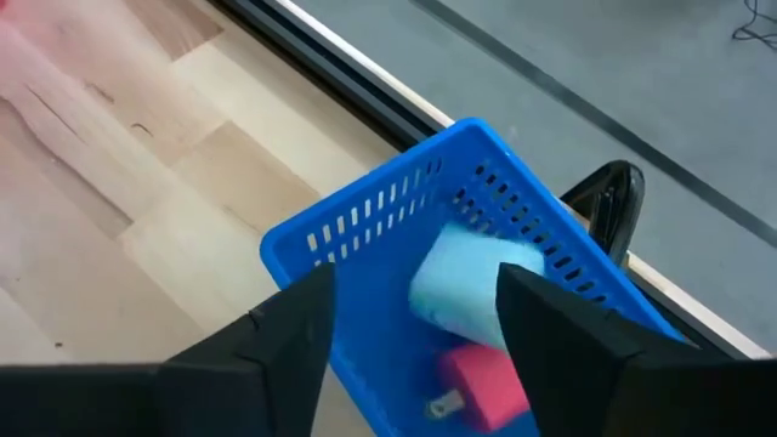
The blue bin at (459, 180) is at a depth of 0.196 m.
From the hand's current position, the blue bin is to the right.
